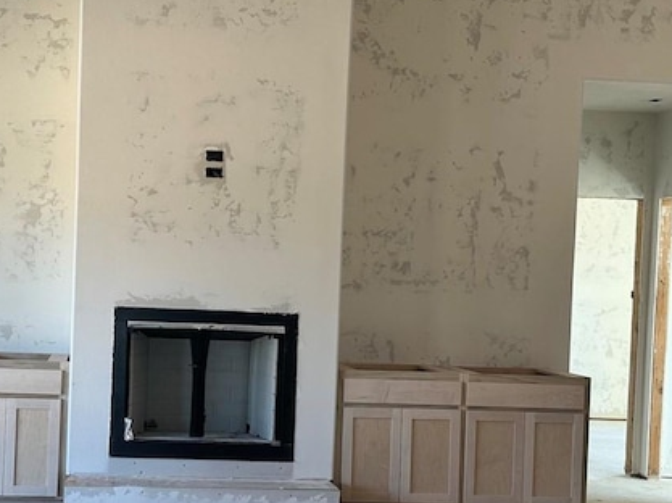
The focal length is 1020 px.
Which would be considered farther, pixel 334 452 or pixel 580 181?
pixel 580 181

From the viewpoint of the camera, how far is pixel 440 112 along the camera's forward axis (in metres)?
6.57

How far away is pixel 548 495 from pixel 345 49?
2763 mm

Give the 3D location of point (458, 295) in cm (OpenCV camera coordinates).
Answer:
(76, 29, 659)

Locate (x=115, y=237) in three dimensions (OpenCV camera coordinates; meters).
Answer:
(-1.18, -0.07, 5.39)

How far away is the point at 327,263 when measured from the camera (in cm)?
562

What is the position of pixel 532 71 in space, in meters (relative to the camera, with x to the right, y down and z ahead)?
(1.21, -1.11, 6.68)

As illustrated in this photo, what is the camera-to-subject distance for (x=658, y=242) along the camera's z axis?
778 cm

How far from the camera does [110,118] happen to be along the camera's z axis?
5403mm

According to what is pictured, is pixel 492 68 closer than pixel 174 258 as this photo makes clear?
No

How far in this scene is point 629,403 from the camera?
25.2 ft

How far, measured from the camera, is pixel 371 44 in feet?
21.3

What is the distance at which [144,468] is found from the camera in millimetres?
5373

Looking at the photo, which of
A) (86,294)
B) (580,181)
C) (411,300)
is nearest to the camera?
(86,294)

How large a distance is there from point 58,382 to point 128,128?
1.42 meters

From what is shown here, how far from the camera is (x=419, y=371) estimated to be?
20.0 ft

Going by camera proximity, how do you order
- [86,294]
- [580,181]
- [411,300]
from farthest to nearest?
[580,181], [411,300], [86,294]

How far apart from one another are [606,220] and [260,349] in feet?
19.6

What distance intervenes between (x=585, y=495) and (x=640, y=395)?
156 cm

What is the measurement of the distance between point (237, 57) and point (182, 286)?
1.26m

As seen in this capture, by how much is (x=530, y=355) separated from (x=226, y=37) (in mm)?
2820

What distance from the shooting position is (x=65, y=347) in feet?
19.8

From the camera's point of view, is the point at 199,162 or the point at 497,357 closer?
the point at 199,162
